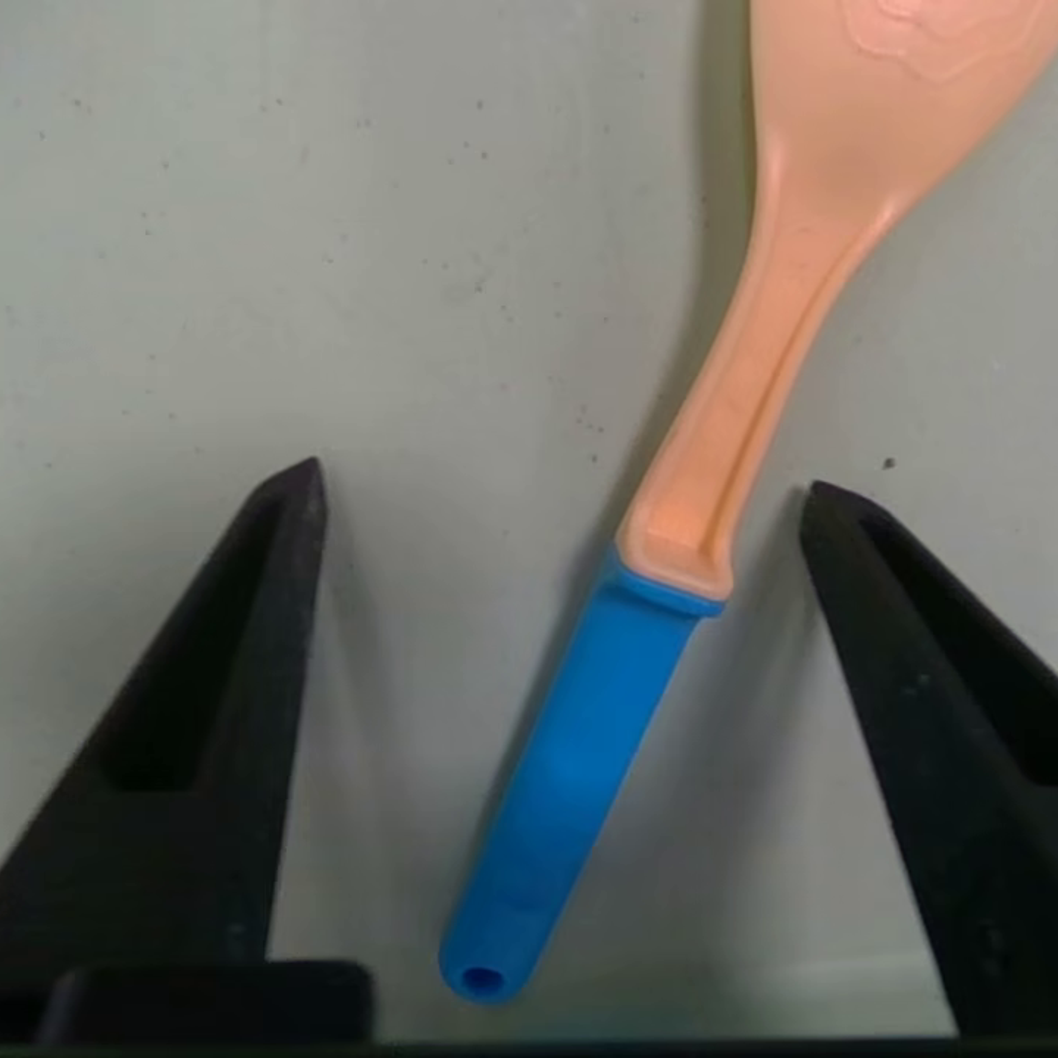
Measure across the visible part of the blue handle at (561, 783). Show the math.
Actual span: about 1.5 cm
Opposite edges: (517, 761), (609, 808)
Span in pixels = sqrt((609 - 517)^2 + (808 - 761)^2) = 103 px
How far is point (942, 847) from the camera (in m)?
0.089
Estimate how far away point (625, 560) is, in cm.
11.8
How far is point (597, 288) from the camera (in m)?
0.122
